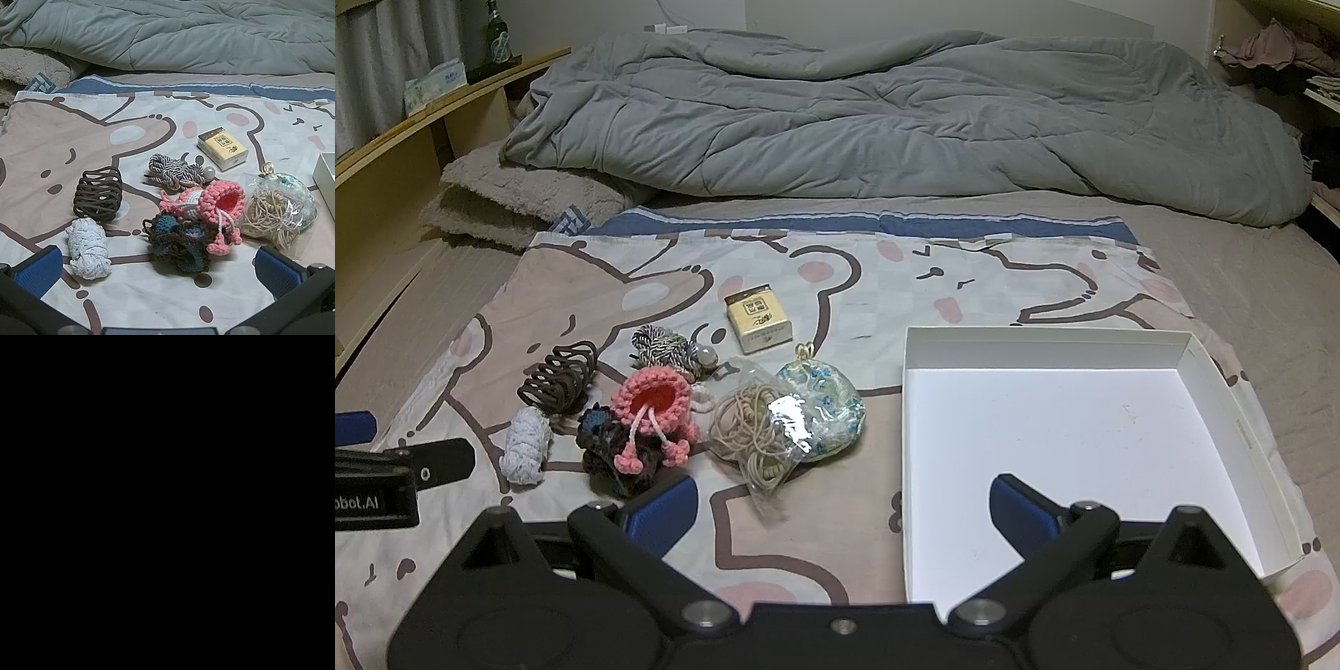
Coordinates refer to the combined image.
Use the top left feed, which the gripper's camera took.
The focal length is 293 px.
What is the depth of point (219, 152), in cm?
45.7
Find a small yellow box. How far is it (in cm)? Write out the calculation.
Location: (223, 148)
Edges: (207, 131), (239, 164)
Size in the image = √((239 − 207)² + (164 − 131)²) = 46 px
Physical size ≈ 7.8 cm
Distance from the camera = focal length × physical size ÷ size in the image = 293 × 7.8 ÷ 46 = 49.7 cm
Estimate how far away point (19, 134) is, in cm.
51.1
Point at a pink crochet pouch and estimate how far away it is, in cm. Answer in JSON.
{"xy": [212, 204], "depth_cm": 30.4}
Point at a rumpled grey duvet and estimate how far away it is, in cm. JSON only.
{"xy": [218, 24], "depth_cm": 77.4}
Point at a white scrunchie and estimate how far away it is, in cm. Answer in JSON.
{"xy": [88, 249], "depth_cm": 32.1}
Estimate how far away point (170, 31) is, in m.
0.73
